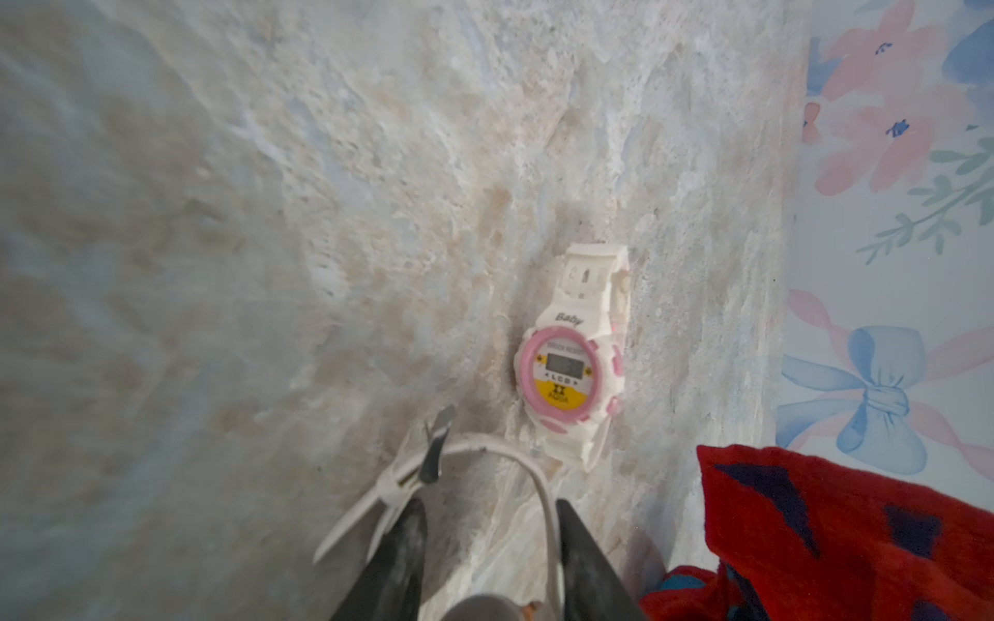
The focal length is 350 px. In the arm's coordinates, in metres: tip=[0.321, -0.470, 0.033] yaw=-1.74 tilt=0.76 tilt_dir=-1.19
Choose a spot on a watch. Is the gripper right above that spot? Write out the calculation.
Watch: at (570, 372)
Going straight down, the gripper lands at: (461, 489)
Error right in the picture: about 0.025 m
Error up in the picture: about 0.035 m
Picture right, in the arm's axes = (cos(yaw), sin(yaw)) = (cos(-1.74), sin(-1.74)) = (-0.168, -0.986)
Picture up, in the arm's axes = (-sin(yaw), cos(yaw)) = (0.986, -0.168)
Move = error right * picture right + error up * picture up = 0.025 * (-0.168, -0.986) + 0.035 * (0.986, -0.168) = (0.030, -0.031) m
Target = tip + move = (0.321, -0.470) + (0.030, -0.031) = (0.351, -0.501) m
Distance to move = sqrt(0.030^2 + (-0.031)^2) = 0.043 m
Lined up (within 0.02 m)? 0.043 >= 0.02, so no
